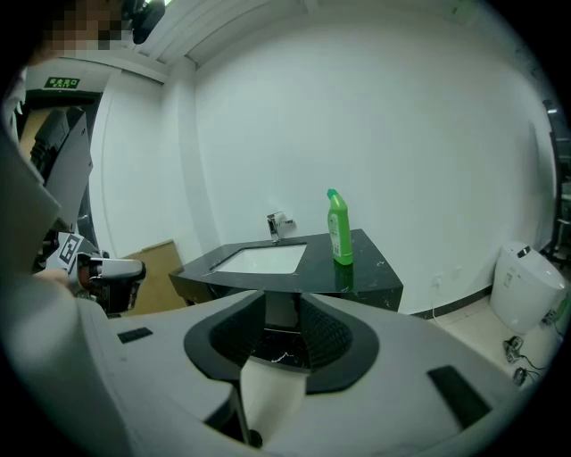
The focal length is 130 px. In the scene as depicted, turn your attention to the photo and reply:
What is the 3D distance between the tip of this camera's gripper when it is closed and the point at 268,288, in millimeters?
284

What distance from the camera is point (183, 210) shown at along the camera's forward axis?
0.838 meters

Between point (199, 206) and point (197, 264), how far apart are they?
1.461 feet

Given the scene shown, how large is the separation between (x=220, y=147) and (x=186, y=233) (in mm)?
684

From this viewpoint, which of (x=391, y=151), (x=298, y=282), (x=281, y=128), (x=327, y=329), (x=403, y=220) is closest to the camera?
(x=327, y=329)

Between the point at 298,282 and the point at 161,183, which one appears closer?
the point at 298,282

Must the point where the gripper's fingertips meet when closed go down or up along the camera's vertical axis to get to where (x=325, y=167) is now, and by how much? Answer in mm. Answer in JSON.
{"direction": "up", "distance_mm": 381}

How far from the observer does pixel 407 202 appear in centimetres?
57.1

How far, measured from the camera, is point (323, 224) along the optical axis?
29.99 inches

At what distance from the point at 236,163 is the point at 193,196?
0.394 m

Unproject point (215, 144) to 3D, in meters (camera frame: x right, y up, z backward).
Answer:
(-0.513, 0.625, -0.854)

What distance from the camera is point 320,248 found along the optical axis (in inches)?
22.51

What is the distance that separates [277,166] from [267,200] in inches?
8.53

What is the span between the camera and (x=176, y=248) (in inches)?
37.09

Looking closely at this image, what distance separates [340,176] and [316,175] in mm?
131

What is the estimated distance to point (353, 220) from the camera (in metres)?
0.699

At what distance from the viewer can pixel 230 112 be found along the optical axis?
0.759 meters

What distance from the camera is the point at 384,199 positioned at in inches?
24.19

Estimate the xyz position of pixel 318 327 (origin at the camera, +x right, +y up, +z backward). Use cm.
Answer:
(2.4, -7.0, -8.1)

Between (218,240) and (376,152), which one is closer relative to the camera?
(376,152)

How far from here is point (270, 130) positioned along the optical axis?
719mm

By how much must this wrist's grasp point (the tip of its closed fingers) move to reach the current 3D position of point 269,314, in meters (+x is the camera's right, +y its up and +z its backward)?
(-0.036, -0.218, -0.269)

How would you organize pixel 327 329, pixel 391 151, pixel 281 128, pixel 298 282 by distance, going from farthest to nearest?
pixel 281 128, pixel 391 151, pixel 298 282, pixel 327 329

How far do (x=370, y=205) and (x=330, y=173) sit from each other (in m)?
0.279

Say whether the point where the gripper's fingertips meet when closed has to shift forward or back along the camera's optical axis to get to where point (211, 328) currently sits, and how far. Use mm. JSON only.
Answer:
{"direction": "back", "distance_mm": 51}

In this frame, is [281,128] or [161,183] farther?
[161,183]

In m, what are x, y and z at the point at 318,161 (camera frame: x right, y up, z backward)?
(0.192, 0.364, -0.684)
